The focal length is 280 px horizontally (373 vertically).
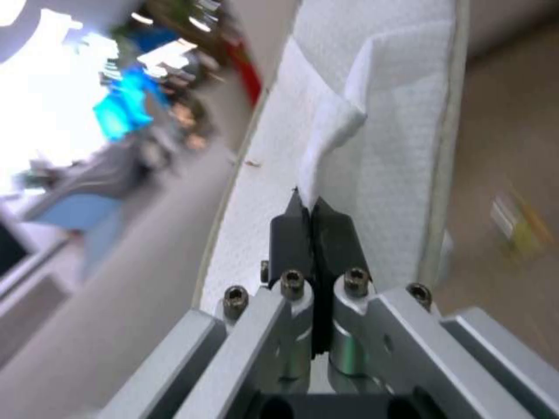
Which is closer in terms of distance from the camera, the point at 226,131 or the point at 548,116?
the point at 548,116

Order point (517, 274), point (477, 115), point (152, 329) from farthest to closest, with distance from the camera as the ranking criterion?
point (152, 329) → point (477, 115) → point (517, 274)

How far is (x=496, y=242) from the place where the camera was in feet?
1.73

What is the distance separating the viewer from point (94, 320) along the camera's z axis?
5.094 feet

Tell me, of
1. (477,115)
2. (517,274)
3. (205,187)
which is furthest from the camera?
(205,187)

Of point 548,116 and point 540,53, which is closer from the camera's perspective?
point 548,116

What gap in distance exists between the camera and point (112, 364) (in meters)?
1.09

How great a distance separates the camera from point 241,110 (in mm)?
1686

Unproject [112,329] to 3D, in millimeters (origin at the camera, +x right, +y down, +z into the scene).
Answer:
(-797, 433, 1326)

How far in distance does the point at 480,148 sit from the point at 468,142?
0.05m

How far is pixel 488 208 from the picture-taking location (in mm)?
590

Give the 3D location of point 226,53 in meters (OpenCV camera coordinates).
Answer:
(-0.329, -0.722, 1.718)

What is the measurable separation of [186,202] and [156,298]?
3.507ft

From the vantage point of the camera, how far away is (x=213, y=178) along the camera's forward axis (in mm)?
2311

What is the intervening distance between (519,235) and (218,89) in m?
1.47

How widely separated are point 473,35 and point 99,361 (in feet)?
5.91

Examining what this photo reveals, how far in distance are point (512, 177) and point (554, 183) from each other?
0.238ft

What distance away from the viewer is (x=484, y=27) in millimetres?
1050

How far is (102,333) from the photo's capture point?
1366 millimetres

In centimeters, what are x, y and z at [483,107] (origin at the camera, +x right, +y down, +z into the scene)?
(62.8, -23.6, 85.2)

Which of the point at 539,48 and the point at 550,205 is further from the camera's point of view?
the point at 539,48

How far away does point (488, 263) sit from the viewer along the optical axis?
508 mm

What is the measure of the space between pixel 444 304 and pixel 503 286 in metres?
0.09
